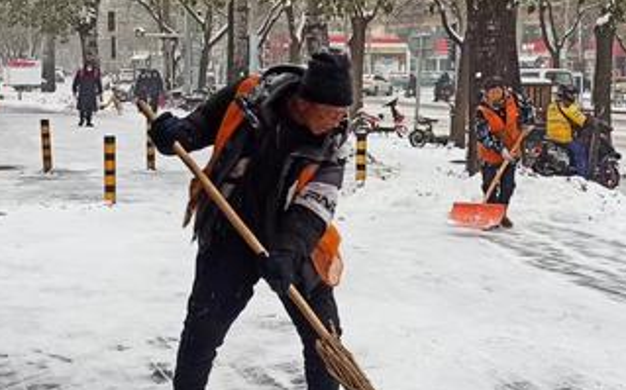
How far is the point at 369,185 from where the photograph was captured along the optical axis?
1471 cm

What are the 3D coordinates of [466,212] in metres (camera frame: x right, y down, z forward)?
(1.50, 0.17, 11.33)

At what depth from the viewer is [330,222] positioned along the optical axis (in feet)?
15.1

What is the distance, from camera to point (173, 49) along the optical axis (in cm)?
4567

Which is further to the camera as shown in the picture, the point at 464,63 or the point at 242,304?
the point at 464,63

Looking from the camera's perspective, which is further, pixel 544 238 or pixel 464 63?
pixel 464 63

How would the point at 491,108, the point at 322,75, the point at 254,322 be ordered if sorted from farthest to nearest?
the point at 491,108 > the point at 254,322 > the point at 322,75

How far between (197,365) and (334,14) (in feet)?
30.5

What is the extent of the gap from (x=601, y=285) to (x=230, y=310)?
15.6 ft

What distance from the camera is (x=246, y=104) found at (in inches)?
181

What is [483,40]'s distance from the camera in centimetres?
1487

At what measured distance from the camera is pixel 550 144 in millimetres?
16170

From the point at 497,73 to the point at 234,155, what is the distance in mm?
10749

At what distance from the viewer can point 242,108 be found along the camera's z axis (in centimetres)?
459

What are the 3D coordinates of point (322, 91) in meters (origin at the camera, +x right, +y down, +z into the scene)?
(0.04, -0.38, 4.31)

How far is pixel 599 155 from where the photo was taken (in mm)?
16565

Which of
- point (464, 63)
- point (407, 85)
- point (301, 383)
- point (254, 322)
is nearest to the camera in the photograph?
point (301, 383)

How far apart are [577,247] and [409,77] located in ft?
189

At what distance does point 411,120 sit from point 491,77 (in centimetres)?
2259

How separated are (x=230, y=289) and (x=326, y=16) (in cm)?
1015

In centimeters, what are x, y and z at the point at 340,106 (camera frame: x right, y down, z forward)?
(10, -33, 438)

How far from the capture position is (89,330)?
697 centimetres

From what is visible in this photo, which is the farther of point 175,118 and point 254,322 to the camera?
point 254,322
